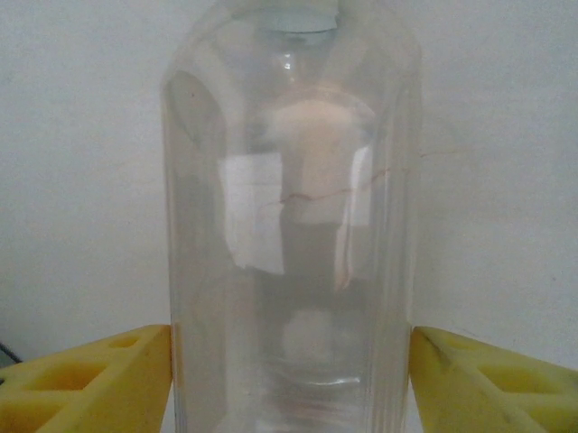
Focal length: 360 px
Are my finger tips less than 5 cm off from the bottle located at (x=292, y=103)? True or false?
false
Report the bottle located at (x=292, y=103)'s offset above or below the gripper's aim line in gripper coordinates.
up by 5.2 cm
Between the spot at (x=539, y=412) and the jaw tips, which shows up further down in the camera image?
the spot at (x=539, y=412)
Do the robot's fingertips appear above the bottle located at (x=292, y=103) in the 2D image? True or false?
false
